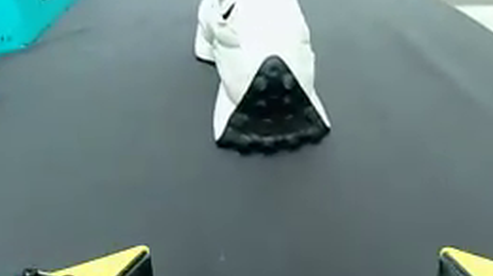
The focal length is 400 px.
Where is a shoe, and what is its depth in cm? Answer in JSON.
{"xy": [252, 33], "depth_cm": 28.0}
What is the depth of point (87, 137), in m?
0.32
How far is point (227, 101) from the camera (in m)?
0.32
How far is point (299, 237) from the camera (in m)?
0.23
